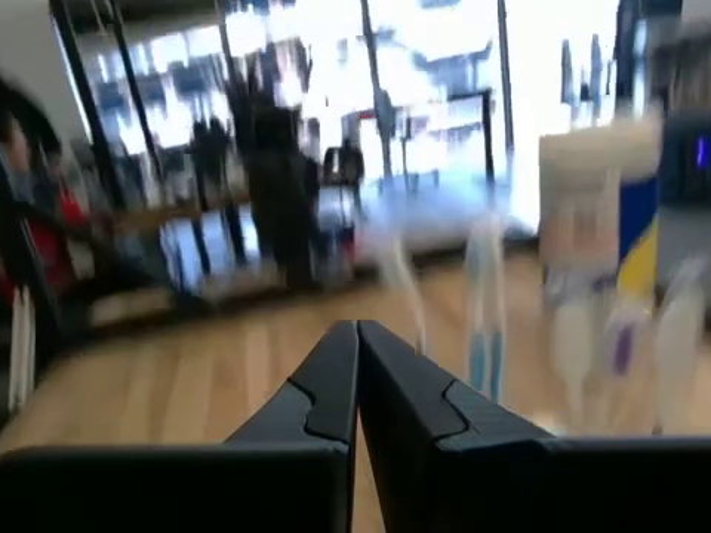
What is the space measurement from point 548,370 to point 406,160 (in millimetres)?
4057

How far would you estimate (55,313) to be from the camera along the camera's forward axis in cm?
62.9

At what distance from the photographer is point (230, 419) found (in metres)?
0.470

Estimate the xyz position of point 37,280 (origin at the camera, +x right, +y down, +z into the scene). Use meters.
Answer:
(-0.424, 0.019, 0.608)

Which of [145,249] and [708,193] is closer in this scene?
[145,249]

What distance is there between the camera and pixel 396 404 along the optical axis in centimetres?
7.7

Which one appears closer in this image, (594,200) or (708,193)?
(594,200)

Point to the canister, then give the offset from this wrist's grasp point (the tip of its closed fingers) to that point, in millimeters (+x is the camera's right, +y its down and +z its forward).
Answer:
(599, 222), offset (225, -59, 358)

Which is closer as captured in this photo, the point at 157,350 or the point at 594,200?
the point at 594,200

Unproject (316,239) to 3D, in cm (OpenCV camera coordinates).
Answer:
(-5.9, -4.0, 70.1)

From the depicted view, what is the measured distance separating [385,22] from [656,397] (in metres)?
4.272

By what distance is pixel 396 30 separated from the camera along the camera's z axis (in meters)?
3.986

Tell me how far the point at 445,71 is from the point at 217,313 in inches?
157.69

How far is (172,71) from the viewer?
3.280 meters

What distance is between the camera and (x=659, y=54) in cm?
347.5

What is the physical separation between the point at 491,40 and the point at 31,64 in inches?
138.71

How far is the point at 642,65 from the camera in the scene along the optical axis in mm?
3592

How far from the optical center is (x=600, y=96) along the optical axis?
12.929 feet
